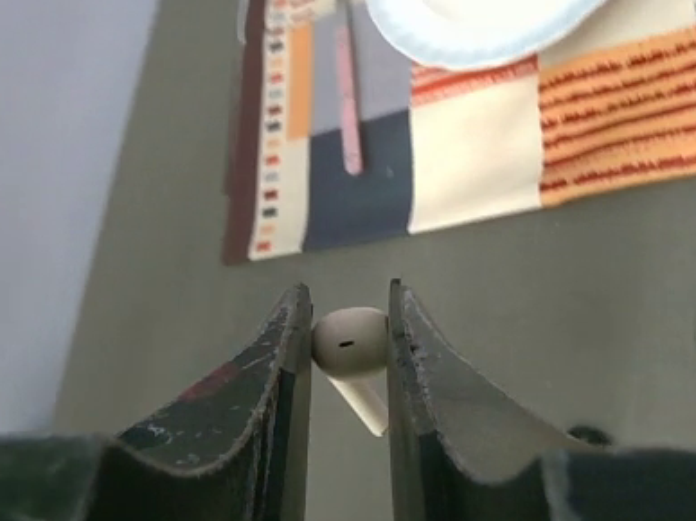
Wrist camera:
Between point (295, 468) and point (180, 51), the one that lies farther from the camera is point (180, 51).
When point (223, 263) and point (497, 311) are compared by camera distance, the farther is point (223, 263).
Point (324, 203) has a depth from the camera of 504 millimetres.
